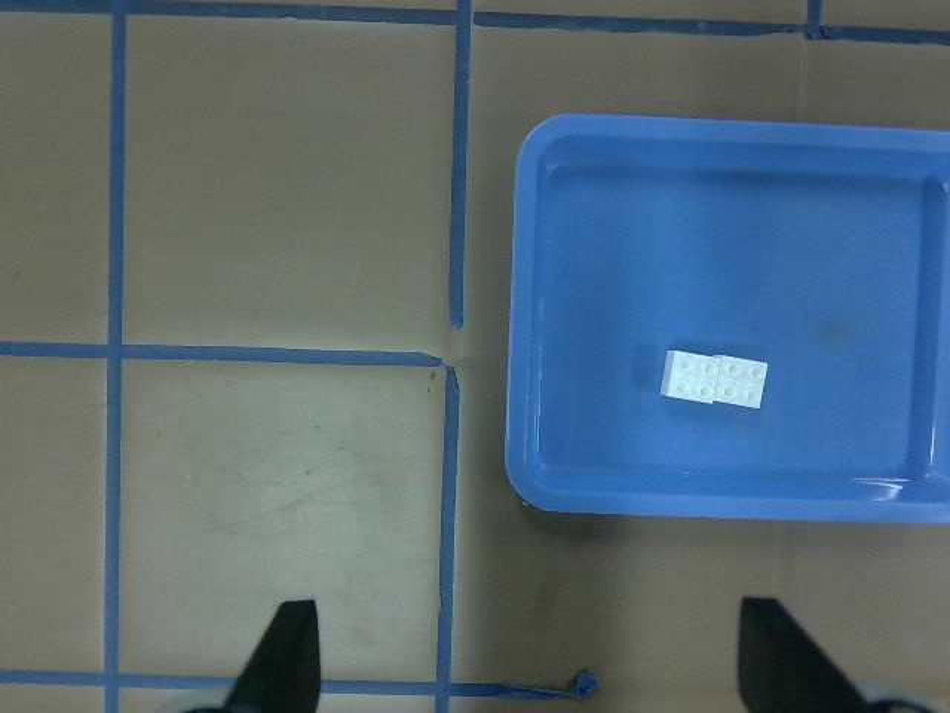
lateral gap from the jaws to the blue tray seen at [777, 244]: 19.7cm right
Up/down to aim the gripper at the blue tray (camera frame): up
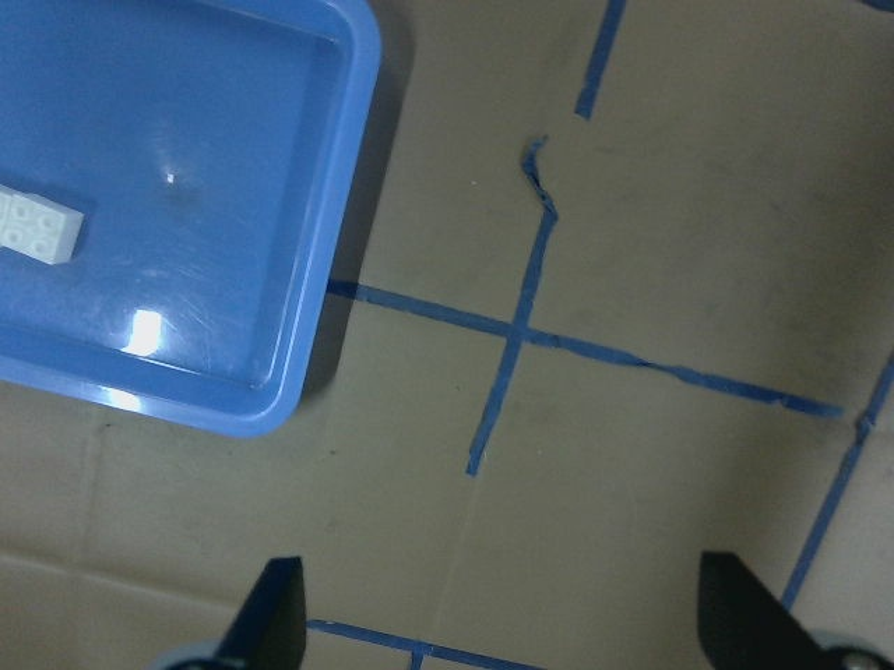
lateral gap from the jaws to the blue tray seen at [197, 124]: 16.1cm left
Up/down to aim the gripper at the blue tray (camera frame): up
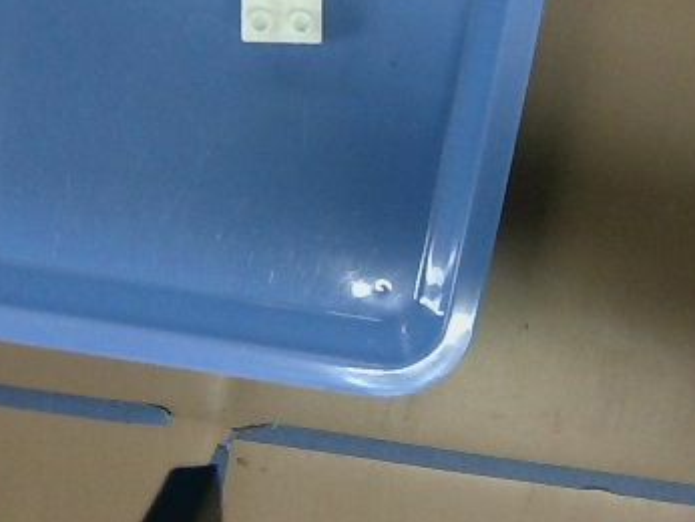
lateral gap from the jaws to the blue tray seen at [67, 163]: 17.1cm left
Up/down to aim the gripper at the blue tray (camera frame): up
